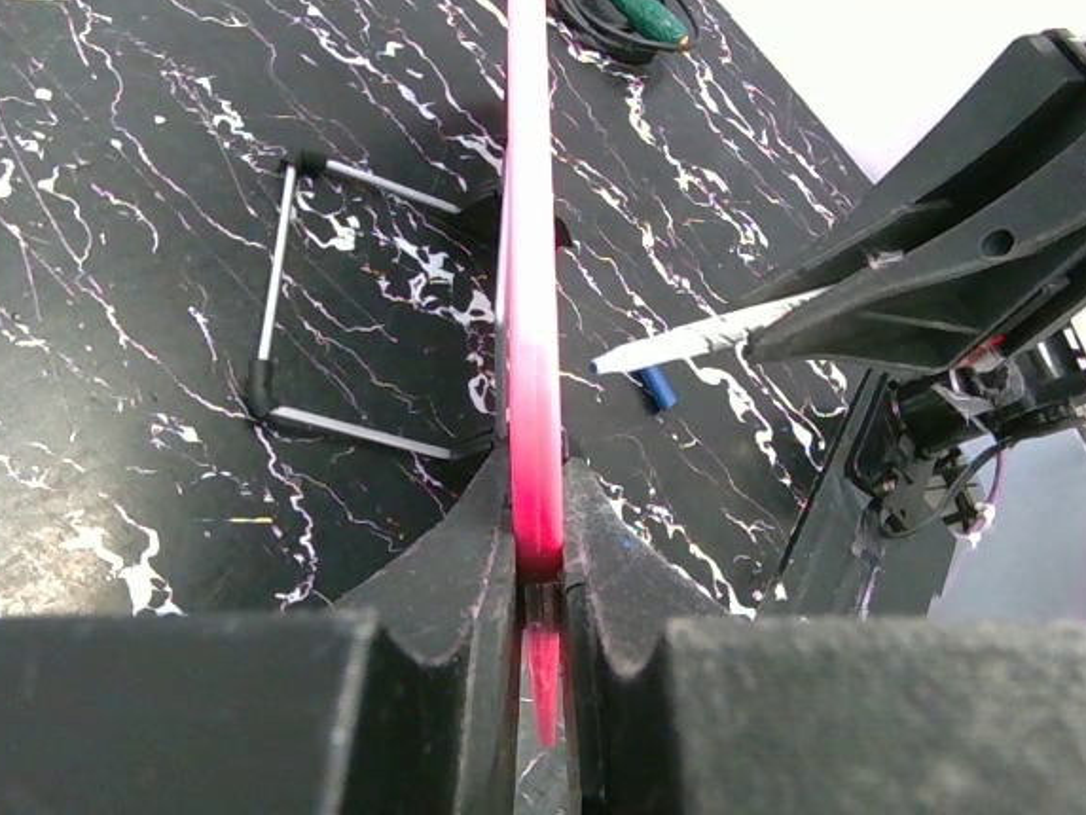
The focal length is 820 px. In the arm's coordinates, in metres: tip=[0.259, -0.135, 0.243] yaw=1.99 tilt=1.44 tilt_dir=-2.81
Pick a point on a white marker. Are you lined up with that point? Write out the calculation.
White marker: pixel (724, 330)
Going straight down, the gripper lands at: (218, 664)
Offset right in the image ≈ 0.093 m
Offset up in the image ≈ 0.082 m
Image right, in the arm's axes = (cos(yaw), sin(yaw)) = (cos(1.99), sin(1.99)) = (-0.407, 0.913)
Image up, in the arm's axes = (-sin(yaw), cos(yaw)) = (-0.913, -0.407)
Move = offset right × image right + offset up × image up = 0.093 × (-0.407, 0.913) + 0.082 × (-0.913, -0.407) = (-0.113, 0.052) m
Target = tip + move = (0.259, -0.135) + (-0.113, 0.052) = (0.146, -0.083) m
Distance to move = √((-0.113)² + 0.052²) = 0.124 m
Lined up (within 0.02 m)? 0.124 ≥ 0.02, so no
